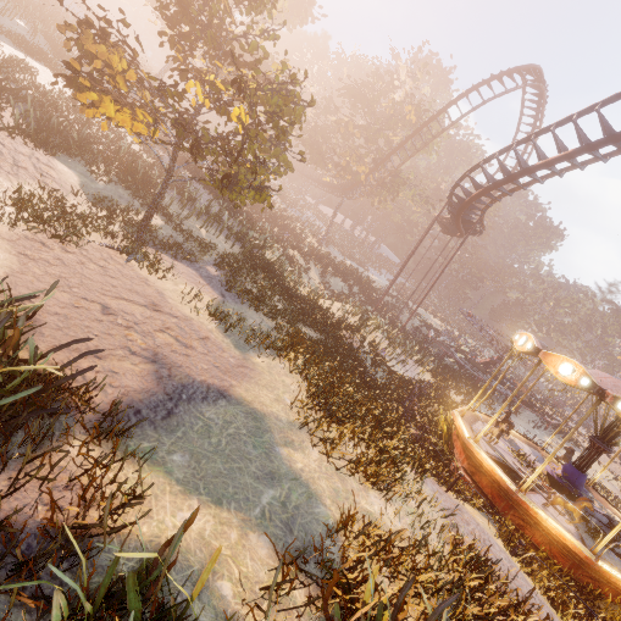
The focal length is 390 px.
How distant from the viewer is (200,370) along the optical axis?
7.55 metres

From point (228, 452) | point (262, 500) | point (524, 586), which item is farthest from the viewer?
point (524, 586)

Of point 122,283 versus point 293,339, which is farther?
point 293,339

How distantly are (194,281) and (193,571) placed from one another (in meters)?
8.84

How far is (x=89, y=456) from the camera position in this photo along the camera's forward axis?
4.27 metres

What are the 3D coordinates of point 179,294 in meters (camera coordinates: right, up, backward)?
(-3.45, 0.44, -10.15)

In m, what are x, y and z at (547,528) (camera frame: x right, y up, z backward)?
(6.19, -5.71, -10.70)

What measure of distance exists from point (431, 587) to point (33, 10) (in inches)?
1403

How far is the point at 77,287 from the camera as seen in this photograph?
7.62 meters

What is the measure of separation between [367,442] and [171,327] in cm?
500

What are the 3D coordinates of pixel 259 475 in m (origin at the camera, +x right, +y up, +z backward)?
(-0.78, -2.46, -5.95)

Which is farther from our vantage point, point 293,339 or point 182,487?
point 293,339

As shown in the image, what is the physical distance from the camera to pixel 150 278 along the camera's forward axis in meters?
9.97

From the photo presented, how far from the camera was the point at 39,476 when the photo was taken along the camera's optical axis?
13.3 feet

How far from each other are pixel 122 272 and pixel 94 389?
4.60 meters

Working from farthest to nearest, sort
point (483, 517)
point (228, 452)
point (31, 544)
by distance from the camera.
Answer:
point (483, 517), point (228, 452), point (31, 544)

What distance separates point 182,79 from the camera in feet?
32.0

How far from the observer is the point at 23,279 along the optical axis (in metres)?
6.81

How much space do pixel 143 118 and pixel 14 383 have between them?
557 cm

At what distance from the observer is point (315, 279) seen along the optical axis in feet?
96.2

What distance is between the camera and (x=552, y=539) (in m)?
10.7

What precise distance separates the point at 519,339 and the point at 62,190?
15.0 meters

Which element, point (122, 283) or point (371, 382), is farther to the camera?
point (371, 382)
